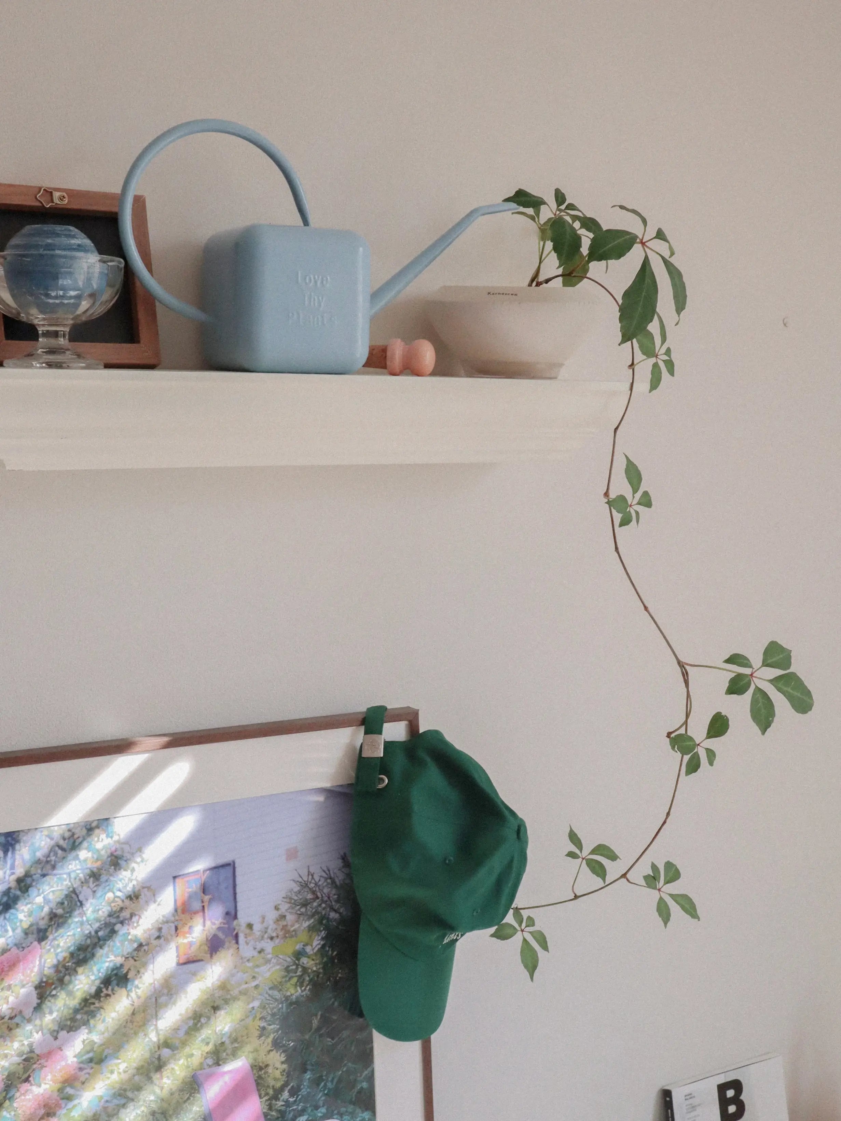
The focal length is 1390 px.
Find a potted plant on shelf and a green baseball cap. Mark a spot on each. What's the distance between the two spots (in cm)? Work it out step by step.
Potted plant on shelf: at (563, 308), depth ~ 107.0 cm
Green baseball cap: at (425, 870), depth ~ 110.3 cm
Offset across the image ~ 45.1 cm
Depth offset = 110.3 - 107.0 = 3.3 cm
Distance = sqrt(offset across the image**2 + depth offset**2) = sqrt(45.1**2 + 3.3**2) = 45.2 cm
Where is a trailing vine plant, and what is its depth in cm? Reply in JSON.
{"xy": [626, 507], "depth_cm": 122.5}
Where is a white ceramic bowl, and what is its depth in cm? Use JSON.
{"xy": [515, 327], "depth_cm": 106.6}
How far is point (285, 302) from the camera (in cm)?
96.1
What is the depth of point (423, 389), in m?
1.022
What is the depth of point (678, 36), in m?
1.221
